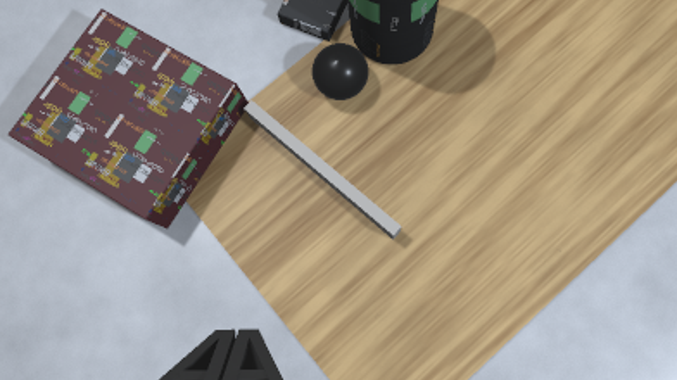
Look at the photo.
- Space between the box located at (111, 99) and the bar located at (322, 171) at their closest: 0.7 cm
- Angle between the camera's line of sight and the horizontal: 78 degrees
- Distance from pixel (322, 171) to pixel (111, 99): 15.9 cm
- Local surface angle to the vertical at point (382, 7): 0 degrees
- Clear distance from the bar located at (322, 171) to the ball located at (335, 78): 3.9 cm
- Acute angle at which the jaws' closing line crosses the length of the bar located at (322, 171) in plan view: 42 degrees
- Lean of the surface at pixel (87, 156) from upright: 90 degrees
